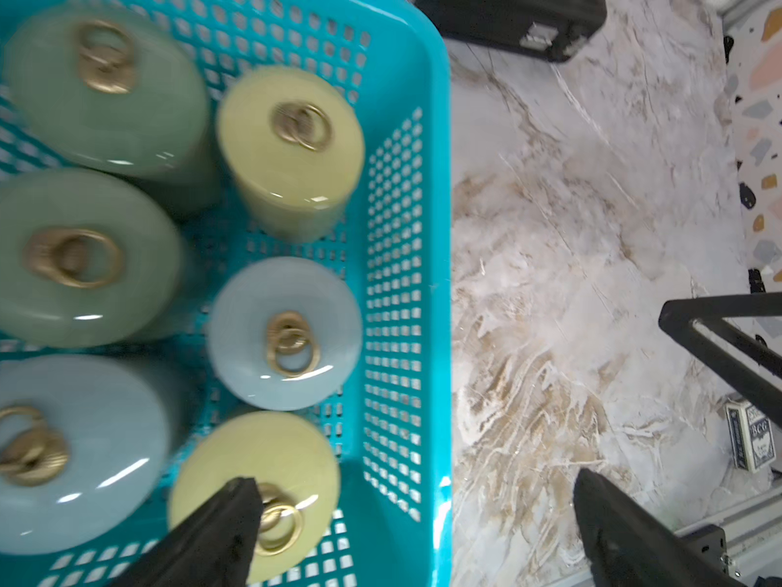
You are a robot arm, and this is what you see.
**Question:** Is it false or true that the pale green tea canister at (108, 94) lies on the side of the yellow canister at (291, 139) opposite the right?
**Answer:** true

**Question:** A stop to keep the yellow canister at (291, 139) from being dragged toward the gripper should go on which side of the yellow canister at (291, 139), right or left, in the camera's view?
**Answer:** right

